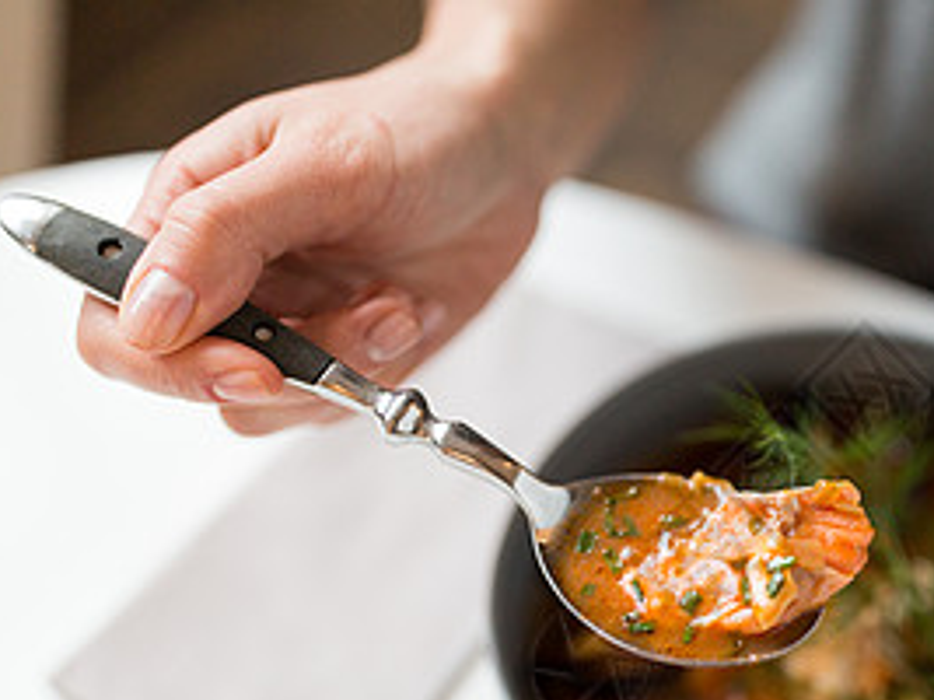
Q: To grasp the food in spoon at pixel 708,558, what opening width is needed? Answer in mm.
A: Roughly 39 mm.
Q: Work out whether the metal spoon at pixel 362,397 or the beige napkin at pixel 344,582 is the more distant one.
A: The beige napkin.
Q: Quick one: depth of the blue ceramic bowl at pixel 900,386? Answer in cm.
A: Roughly 52.7 cm.
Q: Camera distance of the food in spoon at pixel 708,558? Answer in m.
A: Roughly 0.439 m.
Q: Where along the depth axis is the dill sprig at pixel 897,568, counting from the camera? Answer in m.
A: Roughly 0.533 m.
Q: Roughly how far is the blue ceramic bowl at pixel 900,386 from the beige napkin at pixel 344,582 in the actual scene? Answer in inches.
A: Roughly 6.2 in.
